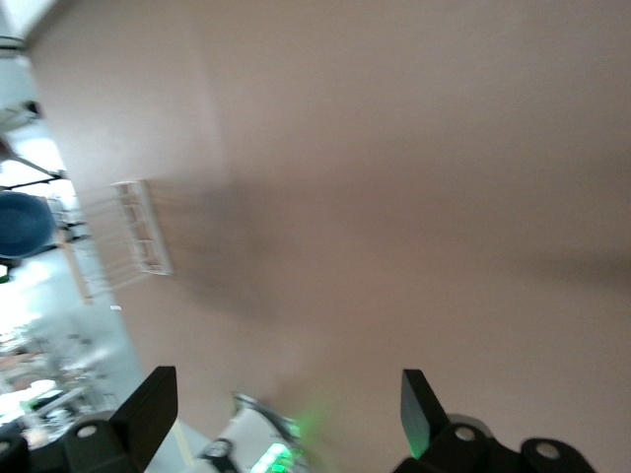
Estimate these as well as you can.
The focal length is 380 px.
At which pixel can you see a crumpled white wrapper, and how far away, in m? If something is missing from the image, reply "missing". missing
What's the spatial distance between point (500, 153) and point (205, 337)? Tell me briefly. The distance separating point (500, 153) and point (205, 337) is roughly 0.787 m.
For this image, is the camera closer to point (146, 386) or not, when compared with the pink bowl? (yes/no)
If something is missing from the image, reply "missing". missing
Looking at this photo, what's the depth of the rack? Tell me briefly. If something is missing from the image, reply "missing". From the viewpoint of this photo, the rack is 0.986 m away.
